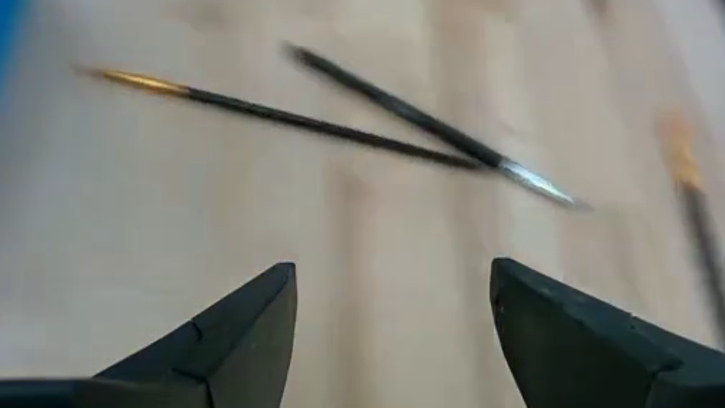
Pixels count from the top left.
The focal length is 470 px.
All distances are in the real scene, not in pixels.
The distance separating the spot at pixel (138, 91) and the spot at pixel (498, 158) is roughly 5.9 inches.
The spot at pixel (431, 35) appears at a camera distance of 8.7 inches.
From the camera's viewpoint, the closer of the spot at pixel (91, 289) and the spot at pixel (210, 150) is the spot at pixel (91, 289).
Measured in 3D, the distance from the spot at pixel (91, 289) to the spot at pixel (210, 150) is 2.5 inches.
Relative to the camera, the spot at pixel (560, 369) sits at a depth of 3.1 inches.
